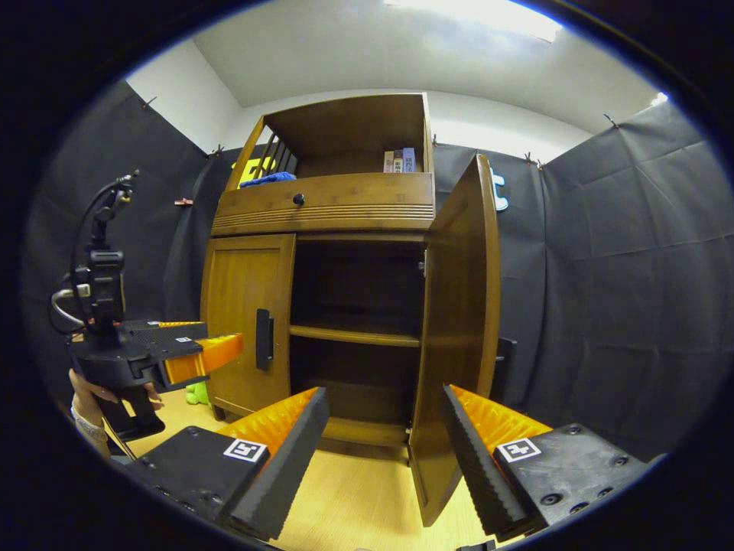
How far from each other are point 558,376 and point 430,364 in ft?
2.807

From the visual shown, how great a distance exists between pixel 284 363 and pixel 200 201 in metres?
1.188

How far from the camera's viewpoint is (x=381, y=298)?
2.643 ft

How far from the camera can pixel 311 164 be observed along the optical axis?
0.986 metres

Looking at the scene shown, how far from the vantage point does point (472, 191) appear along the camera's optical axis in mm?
193

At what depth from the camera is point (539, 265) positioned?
0.897 meters

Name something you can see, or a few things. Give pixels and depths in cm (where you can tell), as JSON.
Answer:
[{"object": "light wood floor", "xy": [359, 490]}, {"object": "shoe cabinet", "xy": [321, 207], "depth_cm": 50.5}]

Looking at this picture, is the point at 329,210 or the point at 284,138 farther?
the point at 284,138

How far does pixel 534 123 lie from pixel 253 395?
2285 mm

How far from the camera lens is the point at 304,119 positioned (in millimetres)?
730

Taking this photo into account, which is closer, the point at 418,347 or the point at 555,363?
the point at 418,347

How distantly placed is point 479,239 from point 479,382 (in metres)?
0.126

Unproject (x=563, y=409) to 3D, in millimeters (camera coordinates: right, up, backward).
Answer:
(795, -623, -617)

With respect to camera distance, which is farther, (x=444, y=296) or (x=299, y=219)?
(x=299, y=219)

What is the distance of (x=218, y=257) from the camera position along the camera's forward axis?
53.9cm

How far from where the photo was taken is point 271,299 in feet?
1.618

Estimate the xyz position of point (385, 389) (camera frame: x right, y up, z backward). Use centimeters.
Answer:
(6.0, -45.2, -77.1)

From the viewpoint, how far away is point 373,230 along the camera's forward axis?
47.3 cm
